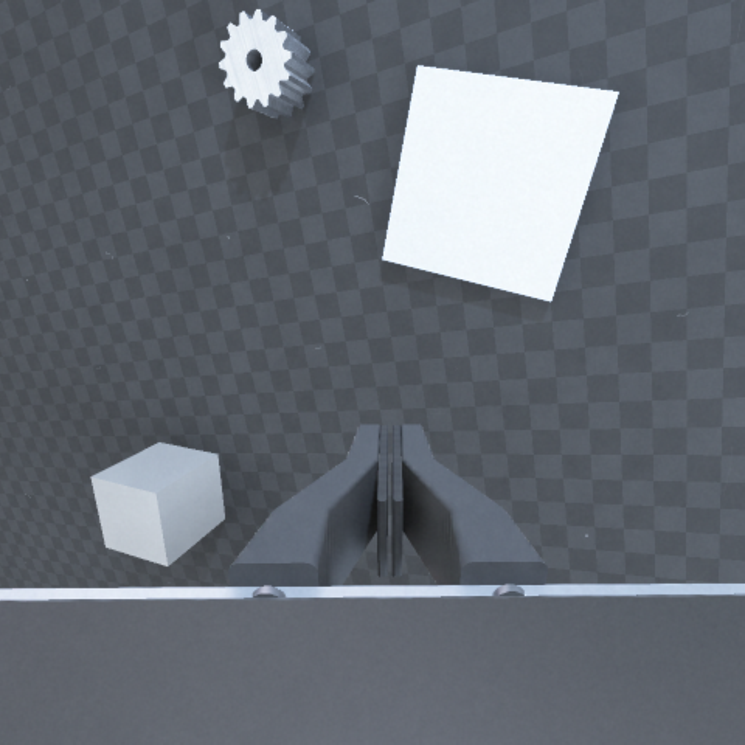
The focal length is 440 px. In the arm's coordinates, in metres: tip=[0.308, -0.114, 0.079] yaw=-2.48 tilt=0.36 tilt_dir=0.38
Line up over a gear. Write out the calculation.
Gear: at (277, 70)
Going straight down, the gripper lands at: (468, 357)
Offset right in the picture ≈ -0.085 m
Offset up in the picture ≈ 0.123 m
Picture right, in the arm's axes = (cos(yaw), sin(yaw)) = (cos(-2.48), sin(-2.48)) = (-0.789, -0.614)
Picture up, in the arm's axes = (-sin(yaw), cos(yaw)) = (0.614, -0.789)
Move = offset right · picture right + offset up · picture up = -0.085 · (-0.789, -0.614) + 0.123 · (0.614, -0.789) = (0.143, -0.045) m
Target = tip + move = (0.308, -0.114) + (0.143, -0.045) = (0.451, -0.159) m
Distance to move = √(0.143² + (-0.045)²) = 0.150 m
Already lined up (within 0.02 m)? 0.150 ≥ 0.02, so no
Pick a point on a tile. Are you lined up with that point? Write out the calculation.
Tile: at (494, 177)
Going straight down, the gripper lands at: (468, 357)
Offset right in the picture ≈ 0.008 m
Offset up in the picture ≈ 0.080 m
Picture right, in the arm's axes = (cos(yaw), sin(yaw)) = (cos(-2.48), sin(-2.48)) = (-0.789, -0.614)
Picture up, in the arm's axes = (-sin(yaw), cos(yaw)) = (0.614, -0.789)
Move = offset right · picture right + offset up · picture up = 0.008 · (-0.789, -0.614) + 0.080 · (0.614, -0.789) = (0.043, -0.068) m
Target = tip + move = (0.308, -0.114) + (0.043, -0.068) = (0.351, -0.182) m
Distance to move = √(0.043² + (-0.068)²) = 0.080 m
Lined up (within 0.02 m)? 0.080 ≥ 0.02, so no
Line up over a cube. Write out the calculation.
Cube: at (159, 502)
Going straight down, the gripper lands at: (468, 357)
Offset right in the picture ≈ -0.159 m
Offset up in the picture ≈ -0.087 m
Picture right, in the arm's axes = (cos(yaw), sin(yaw)) = (cos(-2.48), sin(-2.48)) = (-0.789, -0.614)
Picture up, in the arm's axes = (-sin(yaw), cos(yaw)) = (0.614, -0.789)
Move = offset right · picture right + offset up · picture up = -0.159 · (-0.789, -0.614) + (-0.087) · (0.614, -0.789) = (0.072, 0.166) m
Target = tip + move = (0.308, -0.114) + (0.072, 0.166) = (0.380, 0.052) m
Distance to move = √(0.072² + 0.166²) = 0.181 m
Already lined up (within 0.02 m)? 0.181 ≥ 0.02, so no
